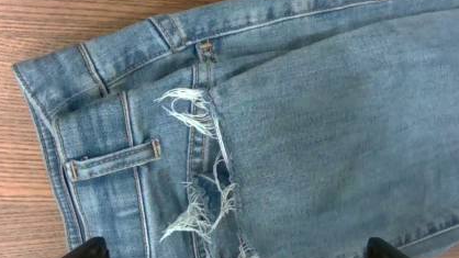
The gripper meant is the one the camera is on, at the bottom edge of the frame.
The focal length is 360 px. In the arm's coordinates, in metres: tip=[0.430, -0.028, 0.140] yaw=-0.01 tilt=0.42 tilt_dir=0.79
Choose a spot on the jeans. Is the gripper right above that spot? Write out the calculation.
Jeans: pixel (287, 123)
Going straight down, the gripper lands at: (174, 149)
Error right in the picture ≈ 0.080 m
Error up in the picture ≈ 0.013 m
Picture right, in the arm's axes = (cos(yaw), sin(yaw)) = (cos(-0.01), sin(-0.01)) = (1.000, -0.010)
Picture up, in the arm's axes = (-sin(yaw), cos(yaw)) = (0.010, 1.000)
Move = error right × picture right + error up × picture up = 0.080 × (1.000, -0.010) + 0.013 × (0.010, 1.000) = (0.080, 0.012) m
Target = tip + move = (0.430, -0.028) + (0.080, 0.012) = (0.510, -0.016) m
Length of the move = √(0.080² + 0.012²) = 0.081 m
Lined up (within 0.02 m)? 0.081 ≥ 0.02, so no
